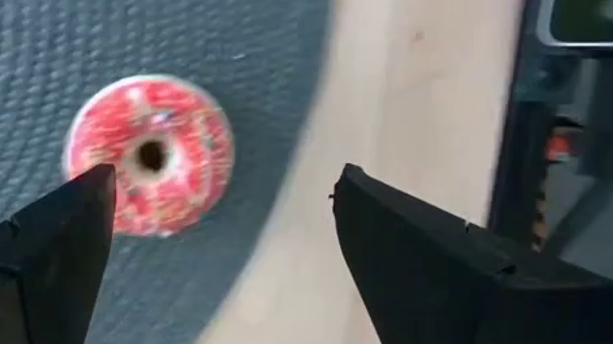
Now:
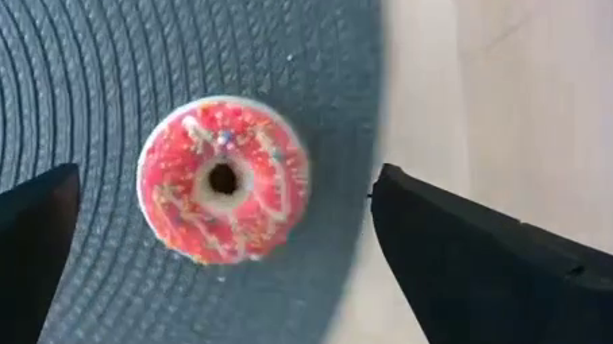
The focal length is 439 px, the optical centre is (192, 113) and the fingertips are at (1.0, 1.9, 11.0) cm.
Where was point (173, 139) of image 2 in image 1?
[114, 107]
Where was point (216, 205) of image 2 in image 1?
[141, 178]
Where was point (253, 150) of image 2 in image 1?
[187, 133]
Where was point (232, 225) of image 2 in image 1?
[152, 200]
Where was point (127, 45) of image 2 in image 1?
[88, 6]
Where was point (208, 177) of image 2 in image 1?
[139, 150]
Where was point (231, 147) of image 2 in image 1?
[167, 126]
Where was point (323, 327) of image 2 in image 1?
[212, 309]
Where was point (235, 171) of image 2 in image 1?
[163, 150]
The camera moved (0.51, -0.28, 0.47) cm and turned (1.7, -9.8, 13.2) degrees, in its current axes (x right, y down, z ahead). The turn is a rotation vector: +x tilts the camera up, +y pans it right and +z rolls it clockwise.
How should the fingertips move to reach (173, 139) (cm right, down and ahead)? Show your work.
In image 1: (114, 107)
Lens distortion: small
With the camera's turn undone = (114, 107) rotated by (-1.7, 9.8, -13.2) degrees = (191, 129)
Disparity in x = 191 - 173 = 18 px
Pixels from centre = 191 - 192 = -1 px
Depth = (focal length * move right - pixels from centre * move ahead) / disparity = (439 * 0.51 - (-1) * 0.47) / 18 = (223.89 - (-0.47)) / 18 = 224.36 / 18 = 12.5 cm
Right of the camera = (x - centre x) * depth / focal length = (173 - 192) * 12.5 / 439 = -0.5 cm
Down from the camera = (y - centre y) * depth / focal length = (139 - 113) * 12.5 / 439 = 0.7 cm
Offset = (right, down, depth) - fingertips = (-0.5, 0.7, 12.5) - (1.0, 1.9, 11.0) = (-1.5, -1.2, 1.5) cm
Between the fingers? no
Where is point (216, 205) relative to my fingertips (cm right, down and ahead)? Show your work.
In image 1: (141, 178)
Lens distortion: small
With the camera's turn undone = (141, 178) rotated by (-1.7, 9.8, -13.2) degrees = (233, 192)
Disparity in x = 233 - 216 = 17 px
Pixels from centre = 233 - 192 = 41 px
Depth = (focal length * move right - pixels from centre * move ahead) / disparity = (439 * 0.51 - 41 * 0.47) / 17 = (223.89 - 19.27) / 17 = 204.62 / 17 = 12.0 cm
Right of the camera = (x - centre x) * depth / focal length = (216 - 192) * 12.0 / 439 = 0.7 cm
Down from the camera = (y - centre y) * depth / focal length = (205 - 113) * 12.0 / 439 = 2.5 cm
Offset = (right, down, depth) - fingertips = (0.7, 2.5, 12.0) - (1.0, 1.9, 11.0) = (-0.3, 0.6, 1.0) cm
Between the fingers? maybe
